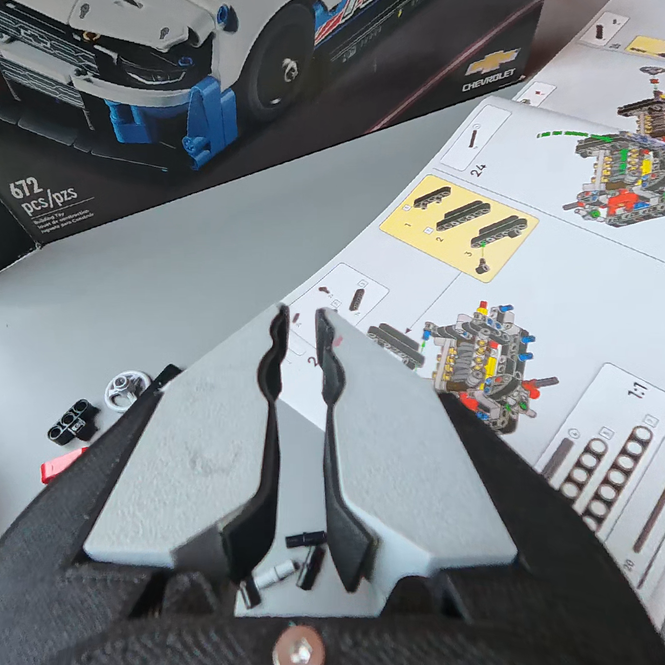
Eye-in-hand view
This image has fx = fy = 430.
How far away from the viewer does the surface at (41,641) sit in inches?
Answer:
2.0
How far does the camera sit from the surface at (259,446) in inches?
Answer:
3.2
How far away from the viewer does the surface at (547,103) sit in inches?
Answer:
13.3
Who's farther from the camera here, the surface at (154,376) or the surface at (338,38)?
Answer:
surface at (338,38)
